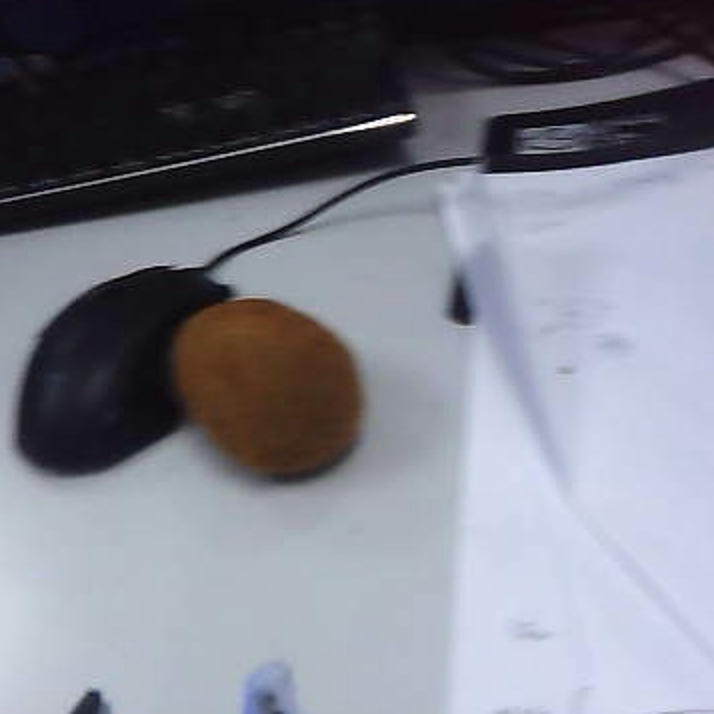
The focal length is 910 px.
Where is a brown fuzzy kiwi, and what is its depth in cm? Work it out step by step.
Pixel: (267, 379)
Edge pixels: (198, 312), (341, 455)
Size in pixels = sqrt((341 - 198)^2 + (455 - 312)^2) = 202 px
Actual size: about 7.1 cm
Depth = focal length * actual size / size in pixels = 910 * 7.1 / 202 = 32.0 cm
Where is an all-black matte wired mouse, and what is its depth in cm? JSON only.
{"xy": [99, 399], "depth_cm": 33.1}
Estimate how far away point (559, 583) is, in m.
0.259
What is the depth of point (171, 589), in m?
0.283
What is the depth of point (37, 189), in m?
0.488
